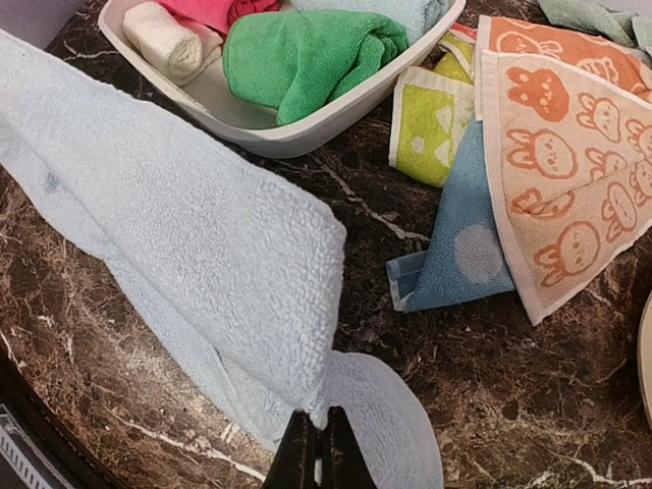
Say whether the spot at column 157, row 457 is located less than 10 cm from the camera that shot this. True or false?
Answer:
False.
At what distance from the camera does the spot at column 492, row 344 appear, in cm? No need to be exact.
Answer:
About 24 cm.
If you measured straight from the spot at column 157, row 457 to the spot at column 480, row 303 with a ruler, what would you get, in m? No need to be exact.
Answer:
Somewhere around 0.30 m.
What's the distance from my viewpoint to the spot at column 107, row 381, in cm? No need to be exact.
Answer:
It's roughly 27 cm from the lens.
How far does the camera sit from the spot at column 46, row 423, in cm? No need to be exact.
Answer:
Looks like 26 cm.
